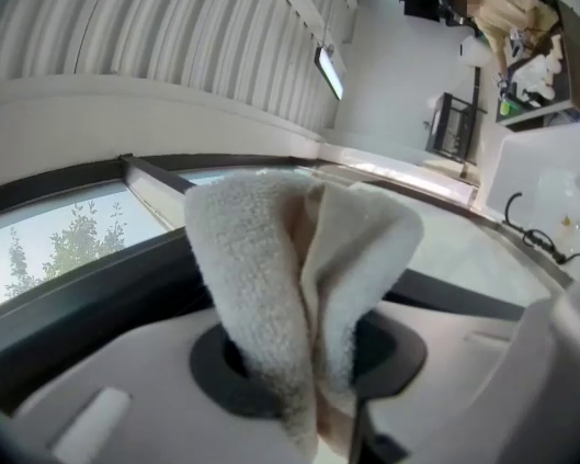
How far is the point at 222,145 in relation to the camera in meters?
1.03

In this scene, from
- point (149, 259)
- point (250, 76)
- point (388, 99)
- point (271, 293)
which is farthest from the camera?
point (388, 99)

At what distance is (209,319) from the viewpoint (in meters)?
0.07

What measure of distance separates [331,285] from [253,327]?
39 millimetres

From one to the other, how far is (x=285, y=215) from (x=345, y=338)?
66 mm

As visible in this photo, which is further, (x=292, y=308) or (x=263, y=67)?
(x=263, y=67)

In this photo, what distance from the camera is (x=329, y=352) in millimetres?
71

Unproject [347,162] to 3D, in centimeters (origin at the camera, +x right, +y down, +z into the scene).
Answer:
(87.9, -105.5, 232.0)

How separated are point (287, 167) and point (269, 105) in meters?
0.69

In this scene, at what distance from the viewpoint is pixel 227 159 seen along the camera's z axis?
1074 mm

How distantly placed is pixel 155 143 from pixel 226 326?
102.1 centimetres

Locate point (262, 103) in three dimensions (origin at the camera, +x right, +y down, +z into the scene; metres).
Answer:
(-0.283, -1.259, 1.343)

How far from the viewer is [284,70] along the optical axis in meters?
1.34

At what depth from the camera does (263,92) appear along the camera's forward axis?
1284mm

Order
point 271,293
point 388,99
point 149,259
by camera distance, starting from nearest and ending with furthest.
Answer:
point 271,293
point 149,259
point 388,99

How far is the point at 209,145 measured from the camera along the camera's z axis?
0.95 meters

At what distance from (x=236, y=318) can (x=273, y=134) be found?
176.3 centimetres

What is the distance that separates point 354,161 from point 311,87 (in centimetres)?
129.5

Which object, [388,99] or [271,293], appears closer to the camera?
[271,293]

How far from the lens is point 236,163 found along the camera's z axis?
115.3 centimetres

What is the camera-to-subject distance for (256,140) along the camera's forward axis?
4.300 ft

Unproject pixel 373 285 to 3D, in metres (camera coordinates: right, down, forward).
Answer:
(0.039, 0.026, 0.073)

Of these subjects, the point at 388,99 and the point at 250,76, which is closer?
the point at 250,76
